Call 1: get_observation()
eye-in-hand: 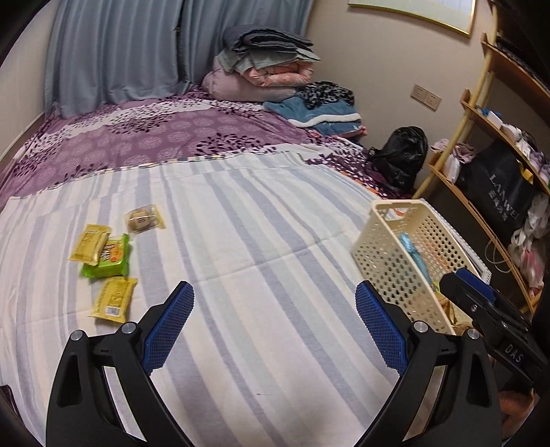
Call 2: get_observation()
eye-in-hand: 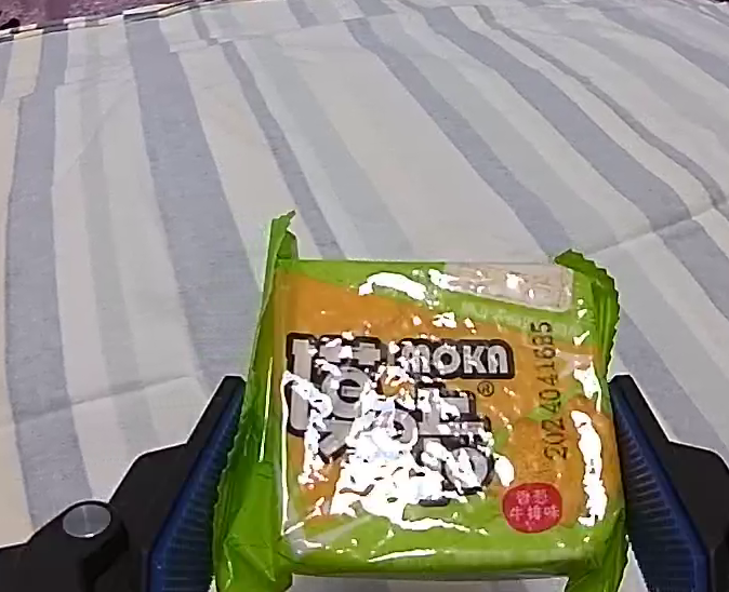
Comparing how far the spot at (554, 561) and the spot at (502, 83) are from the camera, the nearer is the spot at (554, 561).
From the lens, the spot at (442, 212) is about 32 cm away.
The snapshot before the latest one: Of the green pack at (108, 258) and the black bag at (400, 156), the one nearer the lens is the green pack.
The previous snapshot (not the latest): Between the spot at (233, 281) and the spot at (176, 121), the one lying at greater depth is the spot at (176, 121).
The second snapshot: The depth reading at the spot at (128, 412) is 25 cm.
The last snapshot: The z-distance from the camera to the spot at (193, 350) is 27 cm.
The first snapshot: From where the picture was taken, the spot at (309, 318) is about 25 cm away.
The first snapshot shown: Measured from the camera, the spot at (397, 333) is 6 cm away.
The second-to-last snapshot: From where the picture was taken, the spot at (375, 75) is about 92 cm away.
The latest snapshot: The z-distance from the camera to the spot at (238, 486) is 10 cm.
